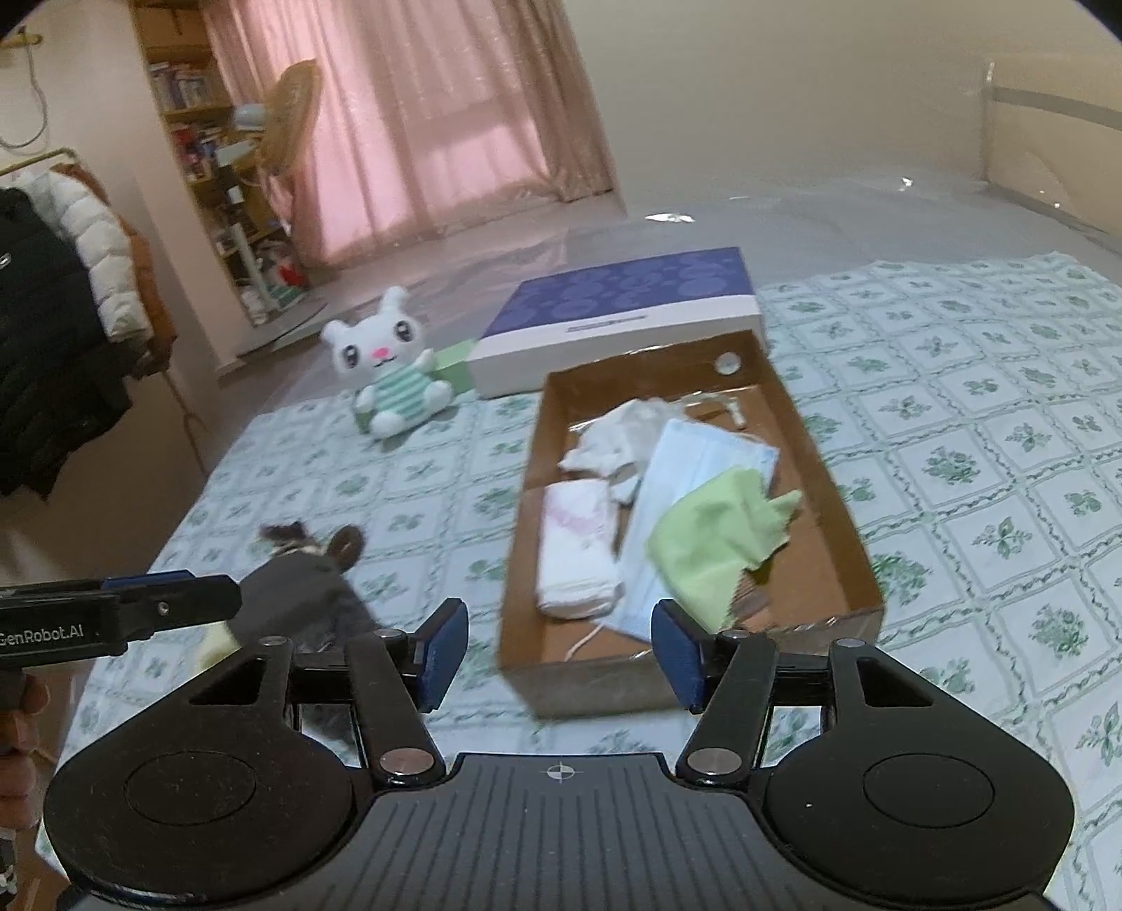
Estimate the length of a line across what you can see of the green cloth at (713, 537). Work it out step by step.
Actual size ≈ 7.7 cm
Edges: (667, 510), (764, 567)
Apparent size = √((764 − 667)² + (567 − 510)²) = 113 px
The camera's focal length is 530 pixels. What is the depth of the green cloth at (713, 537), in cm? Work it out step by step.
Depth = focal length × actual size / apparent size = 530 × 7.7 / 113 = 36.1 cm
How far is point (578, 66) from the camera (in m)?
1.09
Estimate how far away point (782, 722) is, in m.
0.24
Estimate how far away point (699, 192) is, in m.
1.21
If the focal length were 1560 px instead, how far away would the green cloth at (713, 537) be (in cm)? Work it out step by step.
Depth = focal length × actual size / apparent size = 1560 × 7.7 / 113 = 106.3 cm
